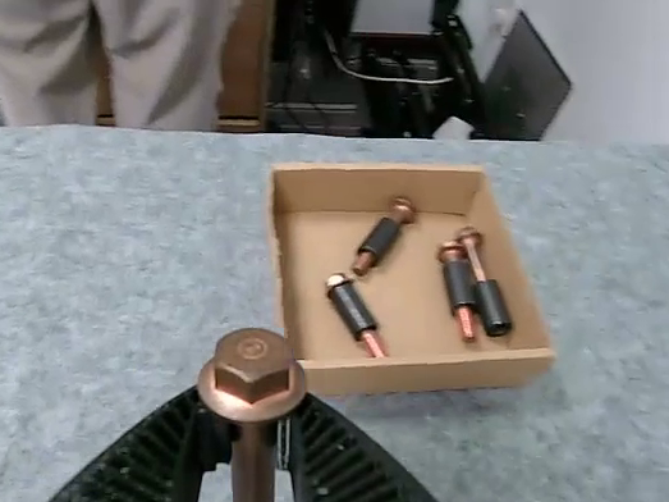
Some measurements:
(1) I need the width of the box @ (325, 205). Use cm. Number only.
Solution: 15.0
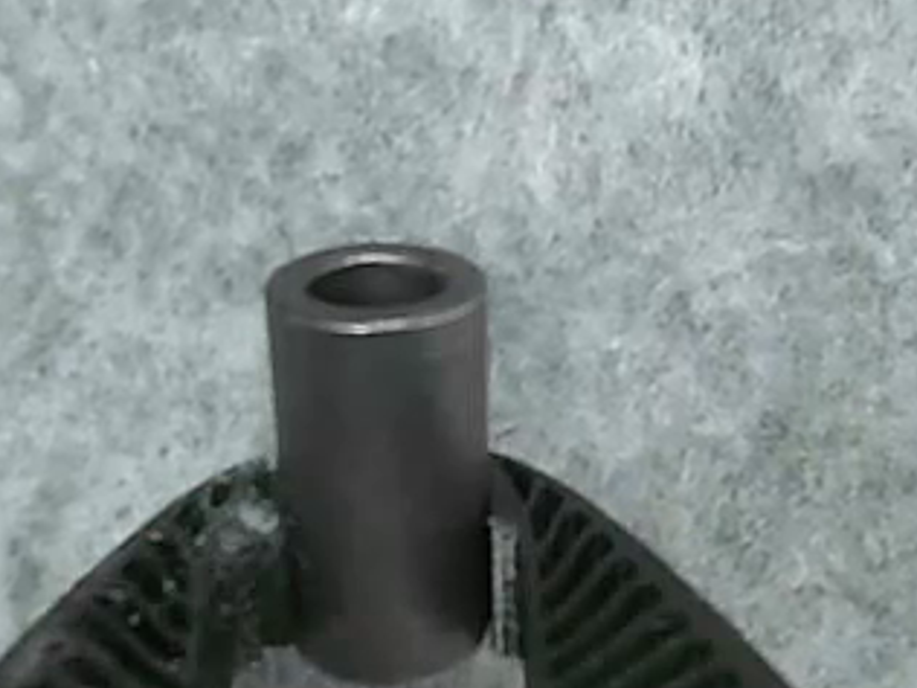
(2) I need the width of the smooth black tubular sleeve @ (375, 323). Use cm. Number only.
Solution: 1.8
